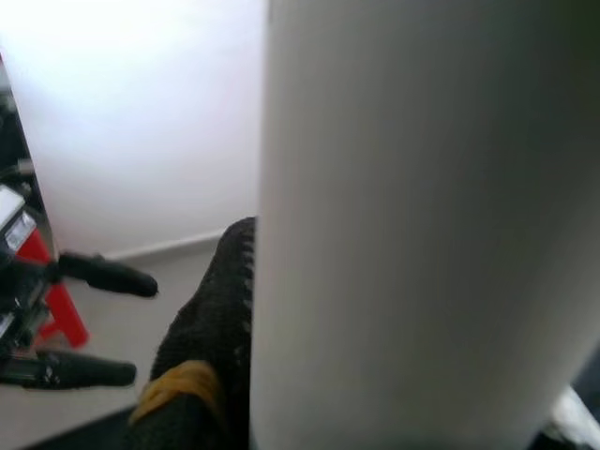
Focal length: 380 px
Operator: Roughly how far is the spot at pixel (460,222) from the leg located at (422,225) in the actual scene?
Robot: About 0.5 centimeters apart.
Operator: Say the depth of the spot at pixel (278,272).
Robot: Around 6.2 centimeters.
Operator: For this image, determine the depth of the spot at pixel (270,324).
Robot: Close to 6.7 centimeters.
Operator: From this vantage point, how far off is the leg located at (422,225)?
Robot: It's 4.9 centimeters away.
Operator: what is distance of the spot at pixel (378,237) to the camera
Robot: 5.1 centimeters from the camera.
Operator: Estimate depth: the spot at pixel (288,345).
Robot: It's 6.3 centimeters away.
Operator: Is the gap between the camera and the spot at pixel (539,376) smaller than 4 centimeters? True or false?
Robot: False
Operator: Give me the depth of the spot at pixel (8,318).
Robot: Depth: 22.1 centimeters.
